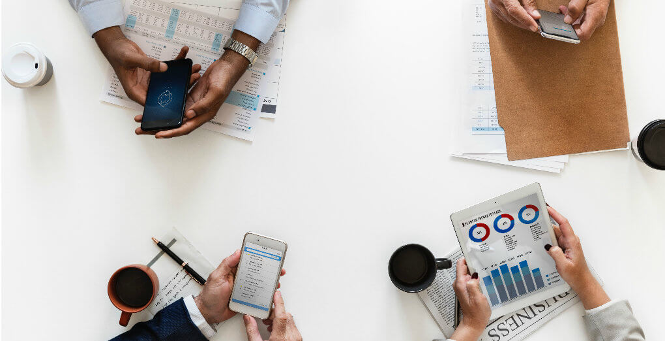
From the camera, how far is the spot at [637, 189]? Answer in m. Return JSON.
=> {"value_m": 0.97}
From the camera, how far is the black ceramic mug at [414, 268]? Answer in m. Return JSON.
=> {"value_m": 0.94}
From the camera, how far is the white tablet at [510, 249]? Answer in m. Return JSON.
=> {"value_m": 0.93}
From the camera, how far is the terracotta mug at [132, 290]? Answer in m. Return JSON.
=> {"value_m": 0.94}
